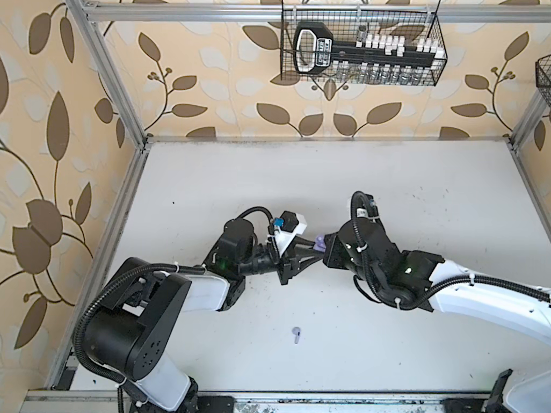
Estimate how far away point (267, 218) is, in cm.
76.8
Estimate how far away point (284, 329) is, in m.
0.868
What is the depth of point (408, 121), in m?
1.206
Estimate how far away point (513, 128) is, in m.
1.230
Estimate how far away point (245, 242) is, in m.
0.724
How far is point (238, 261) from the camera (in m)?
0.729
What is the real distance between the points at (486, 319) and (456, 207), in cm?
57.8
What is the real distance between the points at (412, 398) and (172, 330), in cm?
52.6
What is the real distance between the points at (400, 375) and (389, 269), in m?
0.336
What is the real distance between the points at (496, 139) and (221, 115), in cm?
85.8
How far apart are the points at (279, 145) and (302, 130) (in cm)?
8.8
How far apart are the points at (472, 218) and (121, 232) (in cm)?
92.9
